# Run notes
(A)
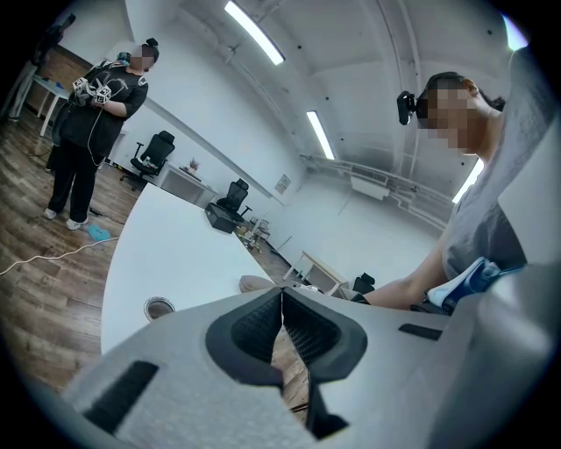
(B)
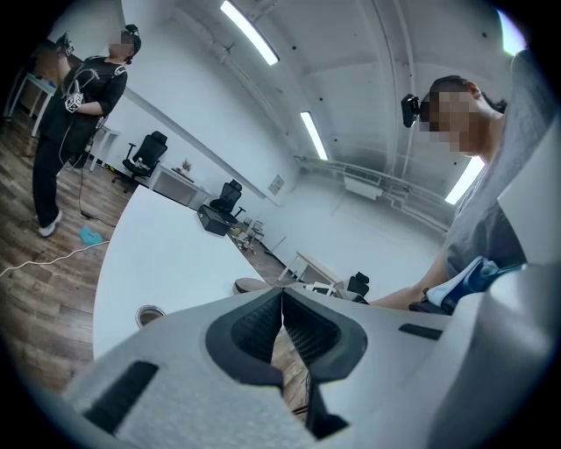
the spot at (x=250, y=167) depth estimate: 3.39 m
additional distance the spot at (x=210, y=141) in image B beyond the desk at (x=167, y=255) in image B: 2.15 m
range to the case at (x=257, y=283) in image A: 0.40 m
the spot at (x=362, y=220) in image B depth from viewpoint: 3.06 m
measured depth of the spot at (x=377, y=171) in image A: 2.45 m
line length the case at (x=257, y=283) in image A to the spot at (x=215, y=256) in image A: 0.21 m
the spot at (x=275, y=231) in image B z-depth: 4.31 m
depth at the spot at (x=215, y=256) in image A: 0.49 m
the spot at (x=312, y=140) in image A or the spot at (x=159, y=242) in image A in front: the spot at (x=159, y=242) in image A
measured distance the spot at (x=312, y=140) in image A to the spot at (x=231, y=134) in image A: 2.15 m
